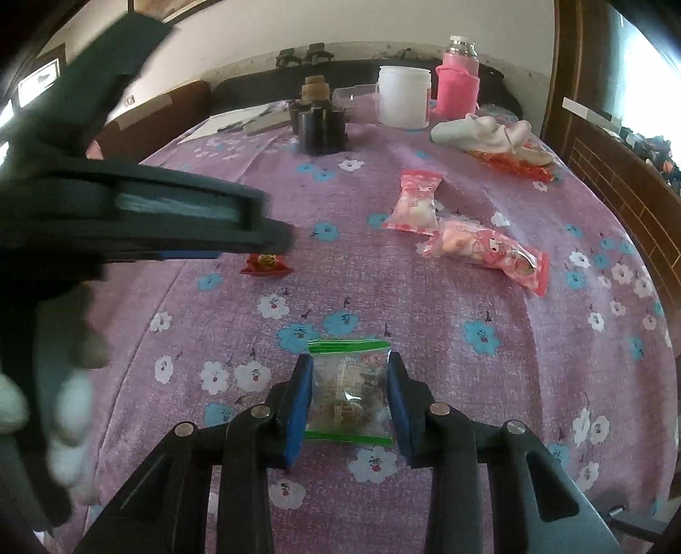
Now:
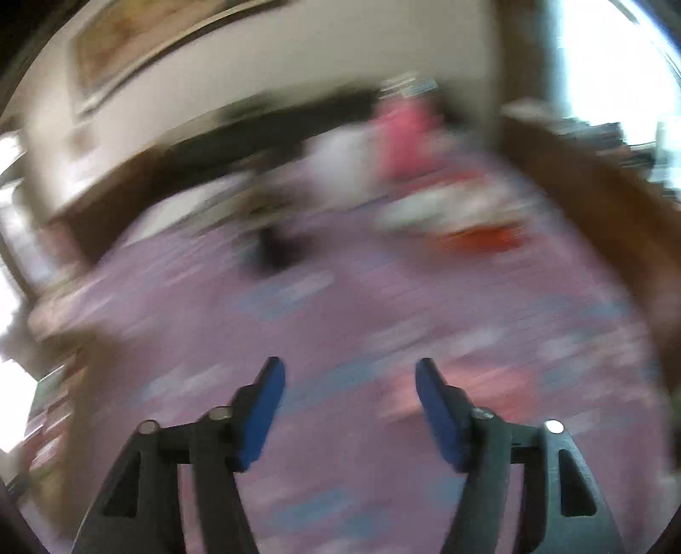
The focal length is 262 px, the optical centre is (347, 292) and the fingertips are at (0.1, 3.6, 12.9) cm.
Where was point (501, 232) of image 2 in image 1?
[535, 168]
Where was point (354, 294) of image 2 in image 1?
[403, 170]
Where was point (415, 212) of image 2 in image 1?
[465, 127]
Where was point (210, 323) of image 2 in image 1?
[263, 179]
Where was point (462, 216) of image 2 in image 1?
[504, 143]
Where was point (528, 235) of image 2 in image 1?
[559, 179]
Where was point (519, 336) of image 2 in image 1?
[543, 239]
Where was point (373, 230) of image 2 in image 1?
[423, 139]
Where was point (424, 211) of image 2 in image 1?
[473, 128]
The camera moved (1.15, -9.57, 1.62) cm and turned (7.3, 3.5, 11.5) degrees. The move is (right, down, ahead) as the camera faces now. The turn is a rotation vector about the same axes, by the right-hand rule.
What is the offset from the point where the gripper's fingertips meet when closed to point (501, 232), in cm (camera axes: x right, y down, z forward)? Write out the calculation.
In image 1: (535, 168)
Lens distortion: too large to triangulate
Estimated depth ≈ 24.9 cm
Right of the camera ≈ 17.0 cm
Down from the camera ≈ -6.7 cm
From the fingertips = (right, down, depth) - fingertips = (17.0, -6.7, 24.9) - (0.1, 3.6, 12.9) = (16.9, -10.3, 12.0) cm
If I closed now, would that point be between the fingertips? no
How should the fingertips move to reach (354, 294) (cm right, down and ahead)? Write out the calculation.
In image 1: (403, 170)
Lens distortion: too large to triangulate
Estimated depth ≈ 23.7 cm
Right of the camera = (x - centre x) × depth / focal length = (354 - 347) × 23.7 / 262 = 0.6 cm
Down from the camera = (y - centre y) × depth / focal length = (294 - 292) × 23.7 / 262 = 0.2 cm
From the fingertips = (right, down, depth) - fingertips = (0.6, 0.2, 23.7) - (0.1, 3.6, 12.9) = (0.5, -3.4, 10.8) cm
If I closed now, would that point be between the fingertips? no
